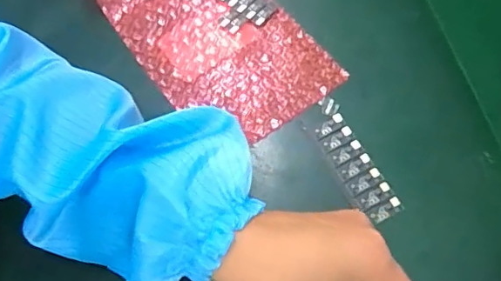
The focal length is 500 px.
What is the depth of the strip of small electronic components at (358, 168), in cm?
34.6
